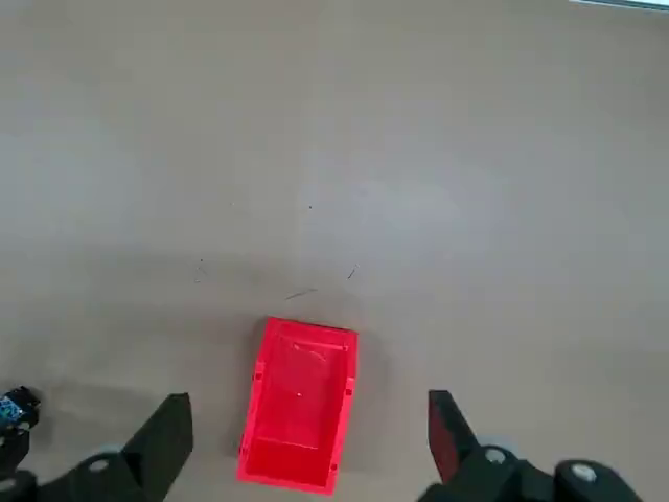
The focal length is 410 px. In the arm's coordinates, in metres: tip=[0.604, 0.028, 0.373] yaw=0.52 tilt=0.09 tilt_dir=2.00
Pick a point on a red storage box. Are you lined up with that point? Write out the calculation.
Red storage box: at (303, 387)
Going straight down, the gripper lands at: (328, 288)
Error right in the image ≈ -0.033 m
Error up in the image ≈ -0.128 m
Image right, in the arm's axes = (cos(yaw), sin(yaw)) = (cos(0.52), sin(0.52)) = (0.868, 0.497)
Image up, in the arm's axes = (-sin(yaw), cos(yaw)) = (-0.497, 0.868)
Move = error right × image right + error up × image up = -0.033 × (0.868, 0.497) + (-0.128) × (-0.497, 0.868) = (0.035, -0.128) m
Goal = tip + move = (0.604, 0.028) + (0.035, -0.128) = (0.639, -0.100) m
Length of the move = √(0.035² + (-0.128)²) = 0.133 m
Lined up (within 0.02 m)? 0.133 ≥ 0.02, so no
